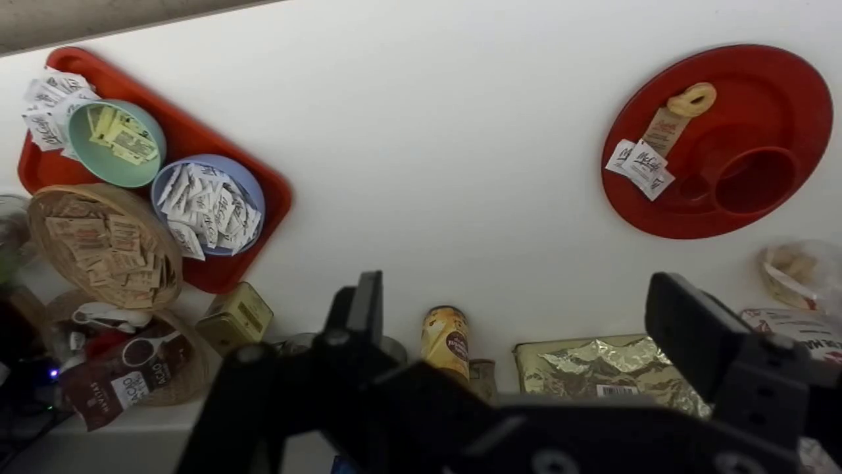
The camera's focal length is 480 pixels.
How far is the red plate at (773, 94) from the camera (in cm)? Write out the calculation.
Real size ≈ 21.9 cm
Edges: (674, 64), (759, 218)
Size in pixels = sqrt((759 - 674)^2 + (218 - 64)^2) = 176 px
Depth = focal length * real size / size in pixels = 480 * 21.9 / 176 = 59.7 cm
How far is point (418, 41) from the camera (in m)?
0.579
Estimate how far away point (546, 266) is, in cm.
75.8
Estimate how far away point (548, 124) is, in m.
0.623
